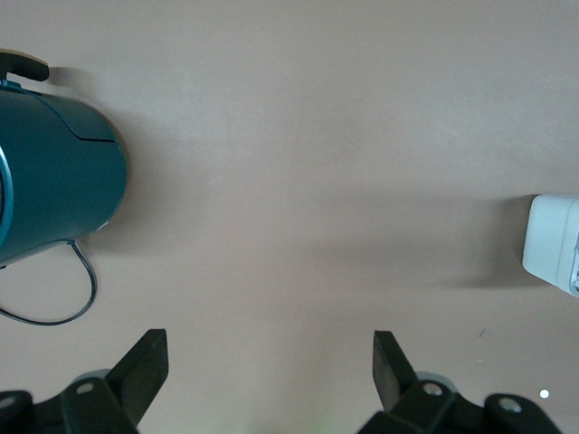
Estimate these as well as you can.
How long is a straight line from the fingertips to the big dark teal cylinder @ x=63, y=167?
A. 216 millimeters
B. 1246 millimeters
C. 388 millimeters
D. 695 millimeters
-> C
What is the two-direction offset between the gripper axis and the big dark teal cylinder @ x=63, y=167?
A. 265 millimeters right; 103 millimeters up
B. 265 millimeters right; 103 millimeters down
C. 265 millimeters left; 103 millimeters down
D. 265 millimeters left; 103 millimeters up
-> D
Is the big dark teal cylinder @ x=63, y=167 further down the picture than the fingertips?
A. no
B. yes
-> A
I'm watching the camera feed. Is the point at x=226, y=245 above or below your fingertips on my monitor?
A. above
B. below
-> A
